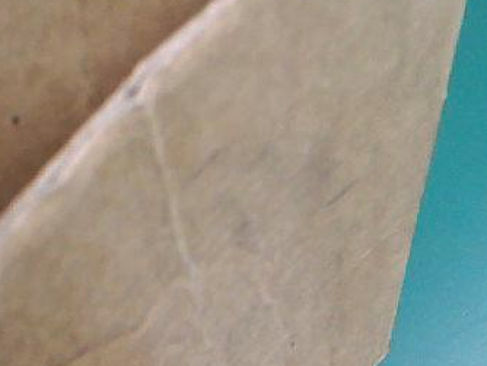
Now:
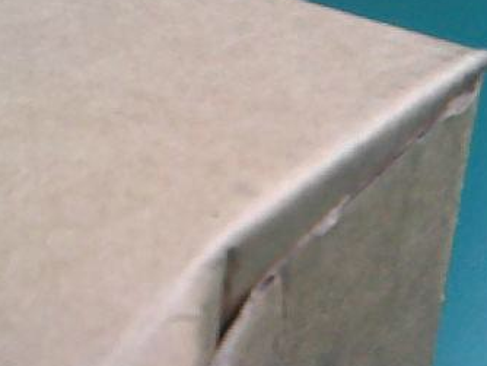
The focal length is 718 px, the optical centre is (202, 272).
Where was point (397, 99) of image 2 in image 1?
out of view
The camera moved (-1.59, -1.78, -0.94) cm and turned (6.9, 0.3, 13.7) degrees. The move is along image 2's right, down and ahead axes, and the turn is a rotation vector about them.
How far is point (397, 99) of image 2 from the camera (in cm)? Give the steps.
Match in image 1: out of view, so can't triangulate
Depth by eye ~ 11.6 cm
